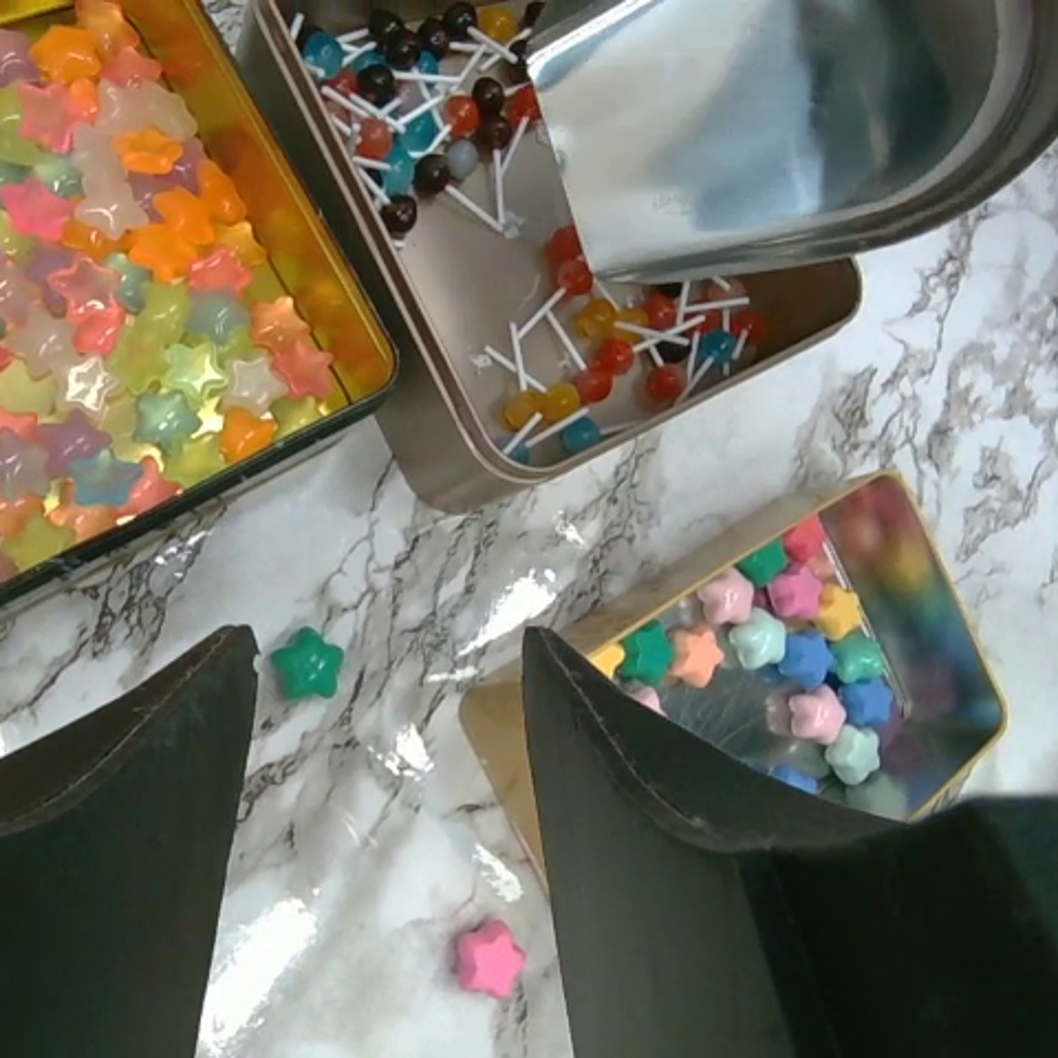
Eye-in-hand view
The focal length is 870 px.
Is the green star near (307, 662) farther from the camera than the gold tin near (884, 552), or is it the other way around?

The gold tin, I'd say.

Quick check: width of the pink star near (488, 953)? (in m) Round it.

Just about 0.02 m.

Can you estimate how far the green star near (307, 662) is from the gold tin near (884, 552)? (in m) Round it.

Straight line: 0.25 m.

